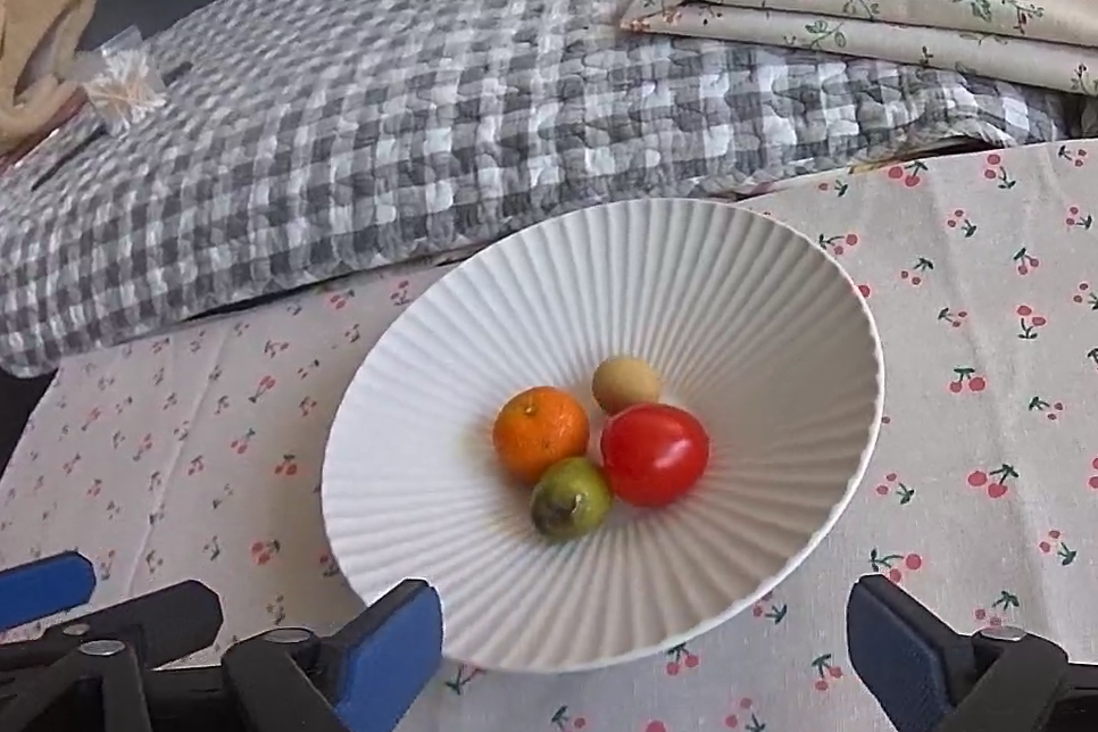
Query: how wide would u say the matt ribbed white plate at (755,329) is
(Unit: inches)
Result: 8.2 inches
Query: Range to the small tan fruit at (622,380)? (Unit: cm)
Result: 32.6 centimeters
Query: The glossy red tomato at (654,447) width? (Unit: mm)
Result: 38 millimeters
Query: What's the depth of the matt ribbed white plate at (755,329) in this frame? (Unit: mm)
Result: 326 millimeters
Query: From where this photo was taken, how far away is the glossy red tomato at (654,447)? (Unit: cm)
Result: 29.2 centimeters
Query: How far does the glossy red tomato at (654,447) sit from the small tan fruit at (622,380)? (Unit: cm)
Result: 4.3 centimeters
